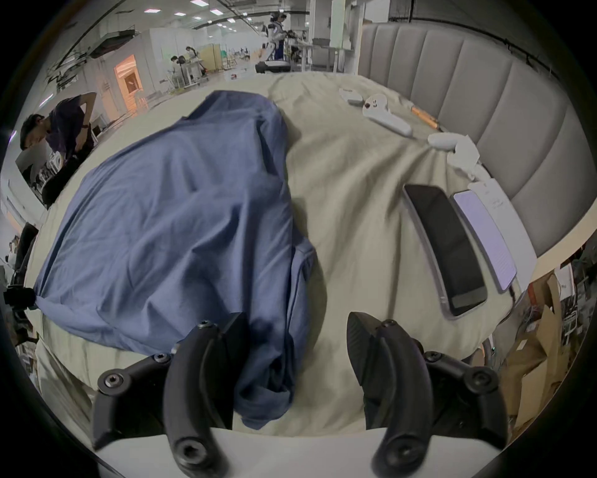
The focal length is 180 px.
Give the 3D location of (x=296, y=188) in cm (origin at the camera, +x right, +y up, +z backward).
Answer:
(-0.2, 5.5, -18.6)

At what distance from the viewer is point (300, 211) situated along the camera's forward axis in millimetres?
171

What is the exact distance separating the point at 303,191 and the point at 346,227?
0.200ft

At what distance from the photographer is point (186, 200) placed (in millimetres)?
174

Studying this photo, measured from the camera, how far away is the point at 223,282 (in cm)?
18.0

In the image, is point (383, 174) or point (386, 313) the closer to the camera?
point (386, 313)

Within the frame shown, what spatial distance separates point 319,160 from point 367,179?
0.066 m

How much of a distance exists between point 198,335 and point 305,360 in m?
0.075

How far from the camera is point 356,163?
21.1cm

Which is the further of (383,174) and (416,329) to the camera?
(383,174)

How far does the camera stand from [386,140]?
0.834 feet

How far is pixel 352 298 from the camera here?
0.129 metres

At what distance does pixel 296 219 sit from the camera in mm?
167

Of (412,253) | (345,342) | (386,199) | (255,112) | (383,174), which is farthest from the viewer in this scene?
(255,112)

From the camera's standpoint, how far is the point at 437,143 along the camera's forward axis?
0.262 meters

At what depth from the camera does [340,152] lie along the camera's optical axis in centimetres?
22.3

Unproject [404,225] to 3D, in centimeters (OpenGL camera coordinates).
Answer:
(11.1, 1.5, -16.4)

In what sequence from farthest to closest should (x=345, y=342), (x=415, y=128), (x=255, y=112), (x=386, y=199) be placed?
(x=415, y=128) → (x=255, y=112) → (x=386, y=199) → (x=345, y=342)

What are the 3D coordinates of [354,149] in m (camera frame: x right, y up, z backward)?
(0.081, 0.131, -0.230)

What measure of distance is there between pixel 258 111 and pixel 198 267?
0.293 m

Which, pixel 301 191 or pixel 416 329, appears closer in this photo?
pixel 416 329

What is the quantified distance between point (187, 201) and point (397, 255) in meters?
0.224

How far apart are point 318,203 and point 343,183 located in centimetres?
4.4
